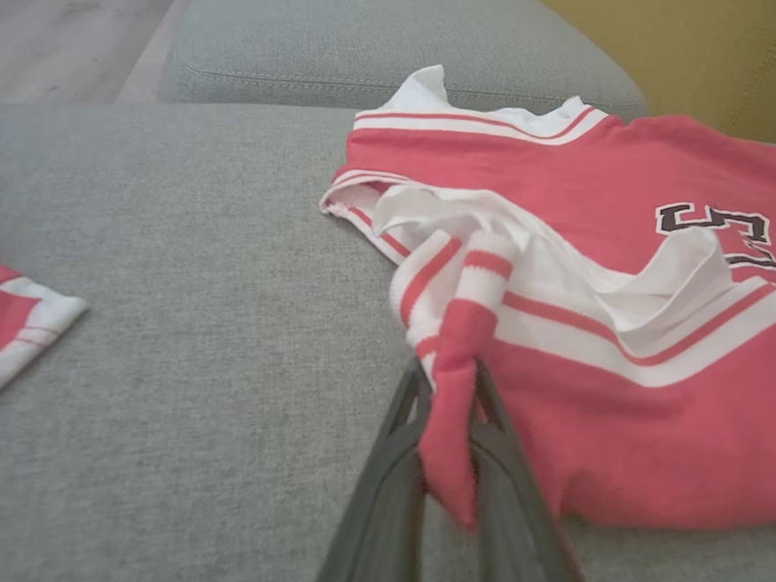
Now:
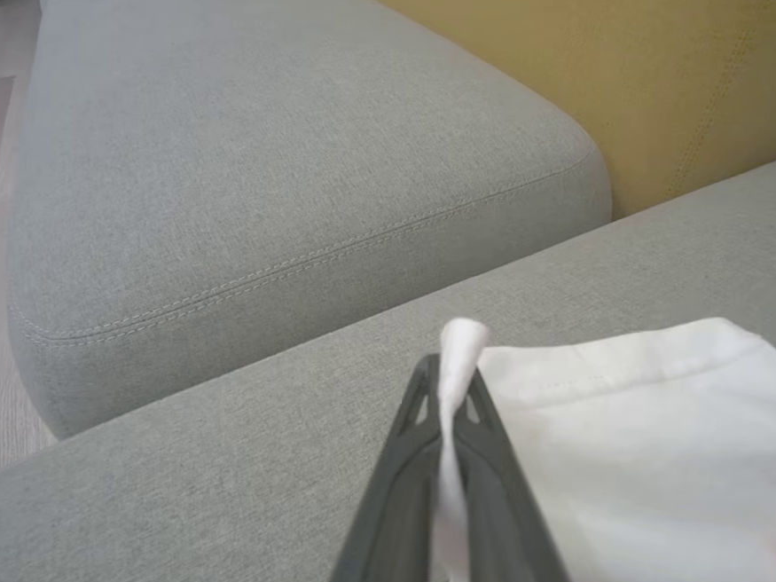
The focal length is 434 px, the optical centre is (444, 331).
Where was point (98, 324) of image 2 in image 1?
[234, 70]
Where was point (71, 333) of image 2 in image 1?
[213, 70]
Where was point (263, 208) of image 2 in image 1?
[373, 43]
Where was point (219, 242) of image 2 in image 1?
[334, 51]
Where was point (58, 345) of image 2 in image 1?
[201, 76]
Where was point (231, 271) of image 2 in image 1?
[336, 71]
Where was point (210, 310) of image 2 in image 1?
[312, 91]
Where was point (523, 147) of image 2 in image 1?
[584, 77]
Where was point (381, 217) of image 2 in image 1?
[456, 78]
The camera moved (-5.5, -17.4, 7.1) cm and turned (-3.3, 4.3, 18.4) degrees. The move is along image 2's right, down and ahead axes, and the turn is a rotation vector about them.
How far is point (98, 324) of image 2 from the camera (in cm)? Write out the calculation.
Match in image 1: (234, 70)
Lens distortion: too large to triangulate
Depth ≈ 28.0 cm
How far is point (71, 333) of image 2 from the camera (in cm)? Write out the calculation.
Match in image 1: (213, 70)
Lens distortion: too large to triangulate
Depth ≈ 27.8 cm
